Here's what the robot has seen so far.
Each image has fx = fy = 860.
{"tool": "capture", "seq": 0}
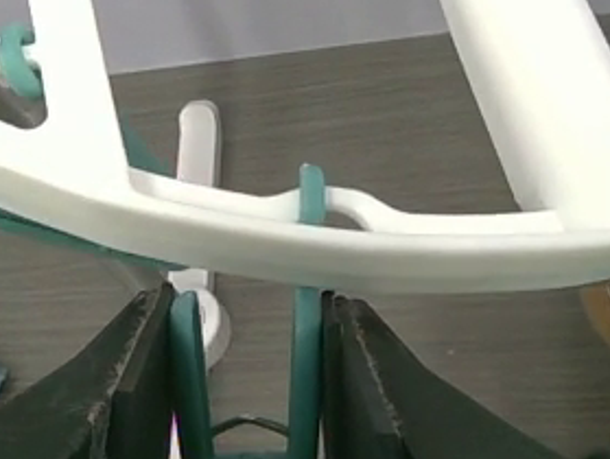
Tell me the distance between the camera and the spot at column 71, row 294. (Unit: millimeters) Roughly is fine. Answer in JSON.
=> {"value_mm": 647}
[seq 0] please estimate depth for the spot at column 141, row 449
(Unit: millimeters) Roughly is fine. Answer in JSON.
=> {"value_mm": 100}
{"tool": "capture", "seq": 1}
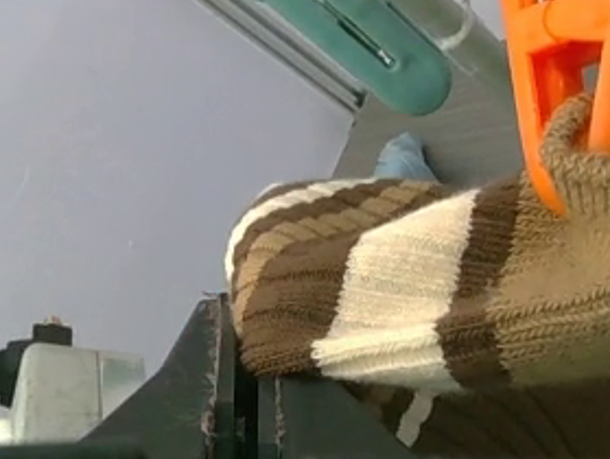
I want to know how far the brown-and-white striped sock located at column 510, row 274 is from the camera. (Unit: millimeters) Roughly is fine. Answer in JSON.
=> {"value_mm": 114}
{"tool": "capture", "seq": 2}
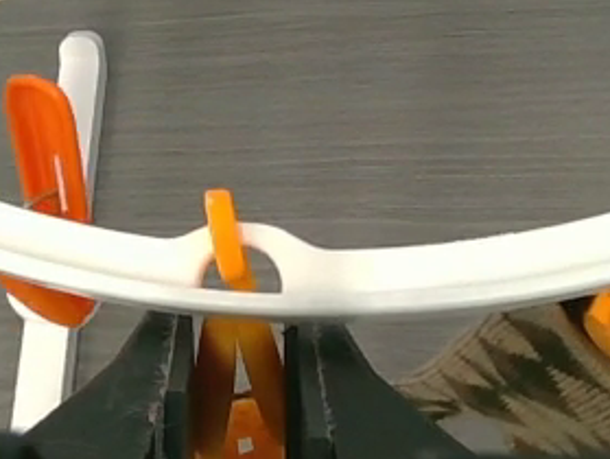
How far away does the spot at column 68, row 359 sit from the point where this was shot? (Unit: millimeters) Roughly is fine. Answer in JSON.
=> {"value_mm": 522}
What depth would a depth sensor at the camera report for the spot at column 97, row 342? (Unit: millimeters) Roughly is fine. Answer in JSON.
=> {"value_mm": 540}
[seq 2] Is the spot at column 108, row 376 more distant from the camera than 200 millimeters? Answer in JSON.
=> {"value": false}
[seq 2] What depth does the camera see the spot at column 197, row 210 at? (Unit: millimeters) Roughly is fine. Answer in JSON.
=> {"value_mm": 567}
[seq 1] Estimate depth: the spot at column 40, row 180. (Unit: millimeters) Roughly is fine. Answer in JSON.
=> {"value_mm": 894}
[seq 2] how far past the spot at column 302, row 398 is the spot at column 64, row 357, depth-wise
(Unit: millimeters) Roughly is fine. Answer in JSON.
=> {"value_mm": 423}
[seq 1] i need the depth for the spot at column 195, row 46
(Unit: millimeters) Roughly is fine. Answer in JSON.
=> {"value_mm": 994}
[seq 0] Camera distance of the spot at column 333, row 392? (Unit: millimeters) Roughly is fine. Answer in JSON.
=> {"value_mm": 130}
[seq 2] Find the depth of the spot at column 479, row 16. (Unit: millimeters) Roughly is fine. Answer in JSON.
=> {"value_mm": 600}
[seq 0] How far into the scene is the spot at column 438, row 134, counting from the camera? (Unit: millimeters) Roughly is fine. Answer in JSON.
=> {"value_mm": 640}
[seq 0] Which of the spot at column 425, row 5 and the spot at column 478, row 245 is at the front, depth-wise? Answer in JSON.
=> {"value": "spot at column 478, row 245"}
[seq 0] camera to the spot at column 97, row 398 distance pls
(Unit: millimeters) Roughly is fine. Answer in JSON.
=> {"value_mm": 95}
